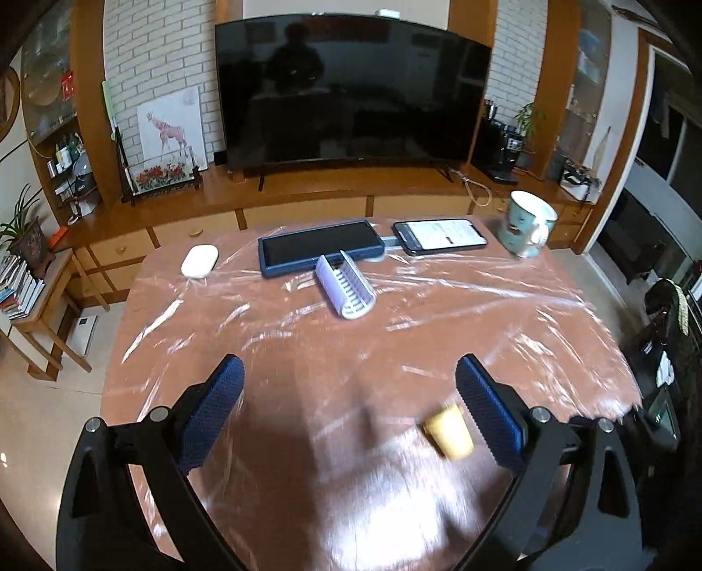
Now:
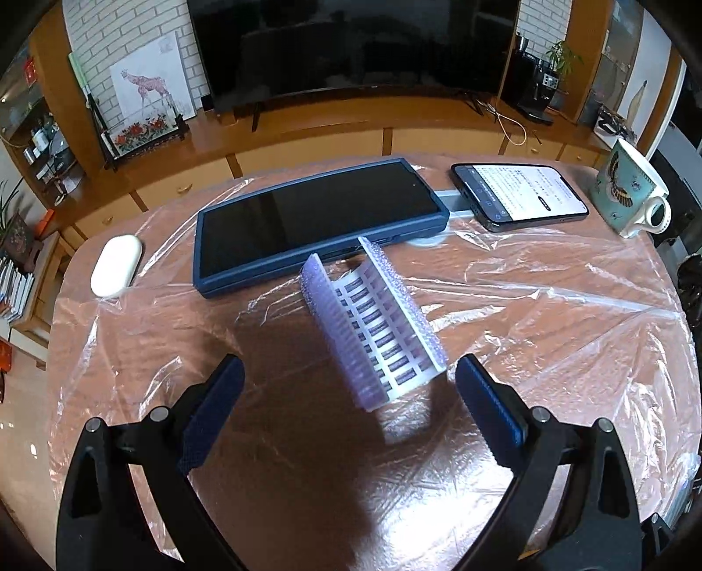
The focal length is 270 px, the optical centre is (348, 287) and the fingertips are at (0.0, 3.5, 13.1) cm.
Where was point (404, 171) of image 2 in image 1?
[364, 226]
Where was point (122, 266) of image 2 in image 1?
[207, 262]
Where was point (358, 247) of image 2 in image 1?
[339, 259]
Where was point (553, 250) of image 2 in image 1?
[452, 264]
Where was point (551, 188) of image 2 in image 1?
[459, 231]
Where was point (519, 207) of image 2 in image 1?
[430, 243]
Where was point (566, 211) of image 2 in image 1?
[466, 243]
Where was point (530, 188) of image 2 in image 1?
[442, 232]
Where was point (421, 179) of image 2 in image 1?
[373, 230]
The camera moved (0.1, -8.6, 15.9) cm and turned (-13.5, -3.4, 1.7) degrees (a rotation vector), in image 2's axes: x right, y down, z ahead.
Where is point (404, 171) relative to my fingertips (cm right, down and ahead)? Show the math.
Match in image 1: (364, 226)
Lens distortion: too large to triangulate
Estimated depth ≈ 17.4 cm
Right of the camera ≈ 3.9 cm
Down from the camera ≈ -8.1 cm
Offset = (right, down, depth) - fingertips = (3.9, -8.1, 17.4) - (0.0, 3.5, 13.1) = (3.9, -11.6, 4.3) cm
Is that point where the fingertips would close? no
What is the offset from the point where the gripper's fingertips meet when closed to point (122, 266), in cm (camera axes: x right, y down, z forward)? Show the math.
Match in image 1: (207, 262)
Lens distortion: too large to triangulate
Estimated depth ≈ 14.7 cm
Right of the camera ≈ -16.8 cm
Down from the camera ≈ -1.5 cm
Offset = (right, down, depth) - fingertips = (-16.8, -1.5, 14.7) - (0.0, 3.5, 13.1) = (-16.8, -5.0, 1.6) cm
Is that point where the fingertips would close? no
